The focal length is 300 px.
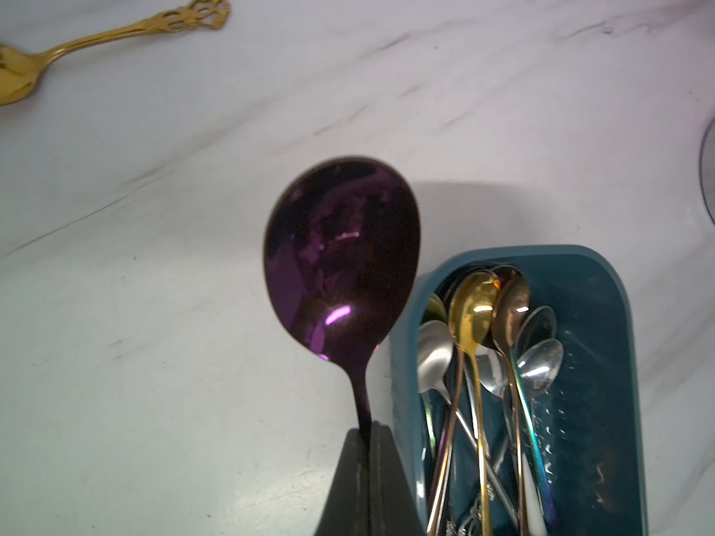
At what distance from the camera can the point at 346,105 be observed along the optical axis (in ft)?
0.69

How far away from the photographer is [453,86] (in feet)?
0.76

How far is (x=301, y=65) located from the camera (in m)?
0.20

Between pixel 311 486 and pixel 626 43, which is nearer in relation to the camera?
pixel 311 486

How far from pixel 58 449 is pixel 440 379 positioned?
222mm

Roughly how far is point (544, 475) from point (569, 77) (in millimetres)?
314

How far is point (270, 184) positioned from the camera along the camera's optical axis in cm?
19.5

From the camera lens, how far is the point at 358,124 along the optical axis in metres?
0.21

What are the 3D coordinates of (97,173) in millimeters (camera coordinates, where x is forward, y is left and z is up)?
(170, 144, 49)

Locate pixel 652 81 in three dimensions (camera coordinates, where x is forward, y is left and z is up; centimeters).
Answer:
(29.2, -29.1, 17.3)

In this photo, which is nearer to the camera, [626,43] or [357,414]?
[357,414]

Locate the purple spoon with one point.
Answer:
(342, 260)

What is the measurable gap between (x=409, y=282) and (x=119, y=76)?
7.75 inches

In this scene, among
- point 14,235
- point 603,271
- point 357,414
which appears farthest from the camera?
point 603,271

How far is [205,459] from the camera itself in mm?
182

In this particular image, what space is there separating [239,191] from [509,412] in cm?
24.5

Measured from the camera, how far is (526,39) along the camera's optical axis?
251 mm

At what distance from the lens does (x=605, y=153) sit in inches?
10.77
